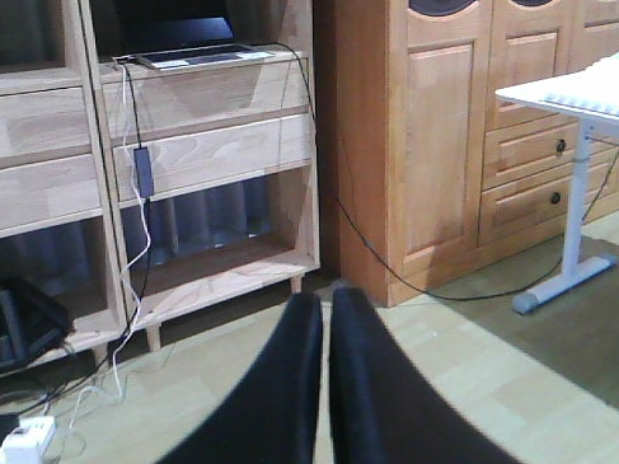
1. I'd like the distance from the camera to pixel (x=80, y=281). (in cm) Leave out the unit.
192.2
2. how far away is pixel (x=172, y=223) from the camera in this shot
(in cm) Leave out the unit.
203.9
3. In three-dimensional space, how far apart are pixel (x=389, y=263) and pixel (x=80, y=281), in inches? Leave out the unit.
36.2
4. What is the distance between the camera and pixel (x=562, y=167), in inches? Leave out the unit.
87.7
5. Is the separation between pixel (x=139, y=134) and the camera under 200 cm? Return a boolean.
true
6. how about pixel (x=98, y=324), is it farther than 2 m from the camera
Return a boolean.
false
